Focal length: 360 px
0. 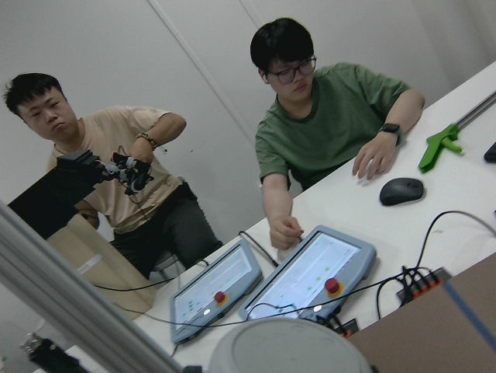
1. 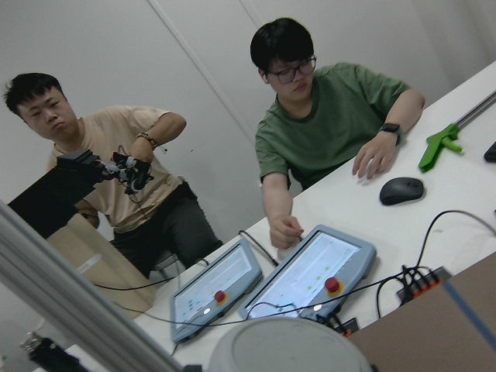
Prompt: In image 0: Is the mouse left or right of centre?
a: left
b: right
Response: b

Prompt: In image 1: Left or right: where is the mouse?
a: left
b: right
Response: b

